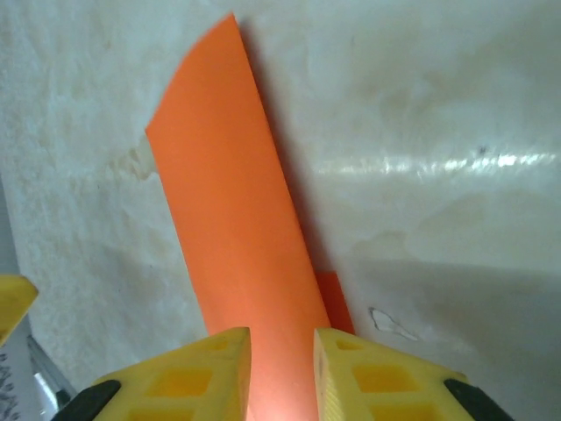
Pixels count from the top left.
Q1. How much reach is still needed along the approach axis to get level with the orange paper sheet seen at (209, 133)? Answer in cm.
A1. Roughly 7.4 cm.

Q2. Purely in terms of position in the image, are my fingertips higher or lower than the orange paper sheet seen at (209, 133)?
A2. The fingertips are lower in the image.

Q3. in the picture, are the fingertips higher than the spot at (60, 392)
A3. Yes.

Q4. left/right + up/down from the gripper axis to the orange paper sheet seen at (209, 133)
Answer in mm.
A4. Shift 30 mm to the left and 40 mm up.

